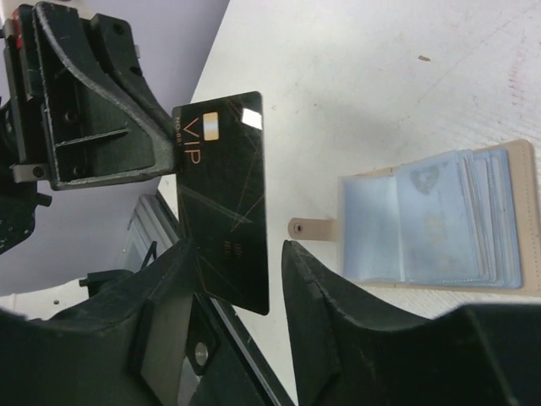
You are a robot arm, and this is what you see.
Prompt: Say how far pixel (x=277, y=265) is from pixel (x=527, y=180). Answer in centimetres. A rough figure will do. Format: JSON
Response: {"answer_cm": 25}

Prompt: Which is farther from the spot the photo was taken from, pixel (x=30, y=26) or pixel (x=277, y=265)? Format: JSON
Response: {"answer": "pixel (x=277, y=265)"}

Prompt: I'm trying to figure out how much farther back pixel (x=527, y=180) is than pixel (x=104, y=63). Any idea? Answer in centimetres. A rough figure will do. Format: JSON
Response: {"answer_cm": 6}

Prompt: What's the camera's distance to pixel (x=61, y=123)? Answer in centimetres. A rough figure will do. Format: JSON
Response: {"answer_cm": 19}

Prompt: Find which of pixel (x=251, y=105) and pixel (x=279, y=157) lies farther from the camera. Format: JSON
Response: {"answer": "pixel (x=279, y=157)"}

